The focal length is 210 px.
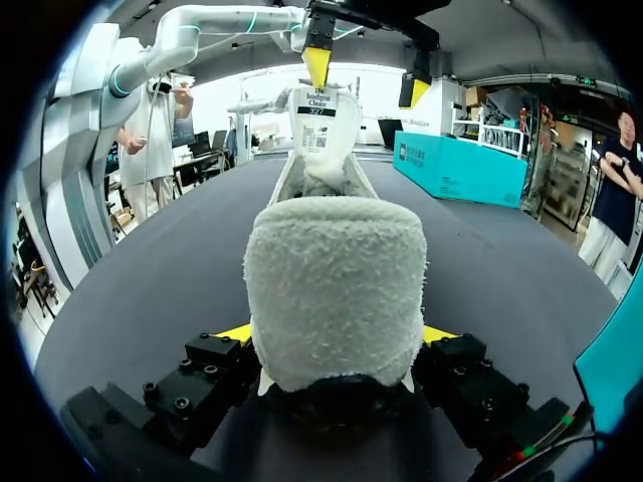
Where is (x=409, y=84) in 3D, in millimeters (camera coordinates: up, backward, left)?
(167, -160, -74)

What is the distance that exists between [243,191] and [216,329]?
39.1cm

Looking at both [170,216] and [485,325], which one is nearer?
[485,325]

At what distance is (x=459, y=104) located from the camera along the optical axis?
11.247 ft

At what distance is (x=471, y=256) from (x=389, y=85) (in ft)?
15.606

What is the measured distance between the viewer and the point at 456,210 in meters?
0.371

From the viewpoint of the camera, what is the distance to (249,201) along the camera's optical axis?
0.388m

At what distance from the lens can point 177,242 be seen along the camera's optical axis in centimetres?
25.0

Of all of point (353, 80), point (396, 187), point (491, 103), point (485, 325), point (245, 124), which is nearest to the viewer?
point (485, 325)

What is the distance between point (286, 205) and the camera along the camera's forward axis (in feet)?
0.198

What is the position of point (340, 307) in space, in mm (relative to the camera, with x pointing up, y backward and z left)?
(-17, -58, -1)

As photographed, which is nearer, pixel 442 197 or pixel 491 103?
pixel 442 197

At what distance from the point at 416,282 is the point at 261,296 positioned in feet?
0.162

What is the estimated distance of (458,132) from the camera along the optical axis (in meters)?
3.655

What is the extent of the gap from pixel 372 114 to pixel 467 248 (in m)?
4.431

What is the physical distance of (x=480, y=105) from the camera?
2789 millimetres

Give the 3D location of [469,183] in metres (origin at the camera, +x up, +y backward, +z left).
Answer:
(0.150, -0.410, -0.310)

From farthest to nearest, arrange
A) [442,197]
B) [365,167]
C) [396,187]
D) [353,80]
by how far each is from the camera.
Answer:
1. [353,80]
2. [365,167]
3. [396,187]
4. [442,197]

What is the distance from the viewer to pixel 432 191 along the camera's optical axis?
438 mm

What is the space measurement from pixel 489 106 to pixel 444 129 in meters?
1.503

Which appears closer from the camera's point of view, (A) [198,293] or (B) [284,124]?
(A) [198,293]

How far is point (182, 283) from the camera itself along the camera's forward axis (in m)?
0.178

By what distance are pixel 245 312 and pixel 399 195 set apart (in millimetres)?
380
